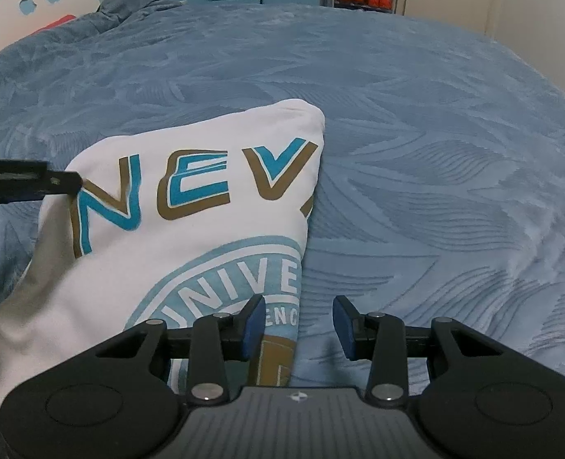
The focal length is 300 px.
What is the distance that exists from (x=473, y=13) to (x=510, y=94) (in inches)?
85.33

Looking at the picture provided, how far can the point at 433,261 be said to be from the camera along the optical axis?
20.4 cm

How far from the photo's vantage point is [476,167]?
0.951 ft

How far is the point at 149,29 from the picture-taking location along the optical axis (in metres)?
0.784

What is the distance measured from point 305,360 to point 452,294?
0.108m

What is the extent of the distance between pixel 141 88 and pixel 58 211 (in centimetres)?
36.4

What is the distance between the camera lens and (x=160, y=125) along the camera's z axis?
382 millimetres

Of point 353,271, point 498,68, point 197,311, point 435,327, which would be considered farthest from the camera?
point 498,68

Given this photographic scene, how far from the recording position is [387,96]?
0.415 meters

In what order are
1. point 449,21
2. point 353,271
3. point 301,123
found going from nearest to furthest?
1. point 353,271
2. point 301,123
3. point 449,21

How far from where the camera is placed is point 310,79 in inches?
18.05

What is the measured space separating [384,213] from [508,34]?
2.453m

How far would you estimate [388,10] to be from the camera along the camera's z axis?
1.791m

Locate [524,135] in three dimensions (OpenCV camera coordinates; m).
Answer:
(0.366, -0.145, 0.349)

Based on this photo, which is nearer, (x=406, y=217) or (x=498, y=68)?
(x=406, y=217)

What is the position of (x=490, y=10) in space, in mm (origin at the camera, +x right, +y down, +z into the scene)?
(1640, -1777, 1577)

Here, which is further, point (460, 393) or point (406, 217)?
point (406, 217)

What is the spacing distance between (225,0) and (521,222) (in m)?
2.166

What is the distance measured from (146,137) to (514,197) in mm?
379

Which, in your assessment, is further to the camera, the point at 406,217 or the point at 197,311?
the point at 406,217

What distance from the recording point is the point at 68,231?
210 mm

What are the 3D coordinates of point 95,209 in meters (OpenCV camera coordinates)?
(-0.154, -0.017, 0.222)

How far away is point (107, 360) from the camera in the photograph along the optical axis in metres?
0.062
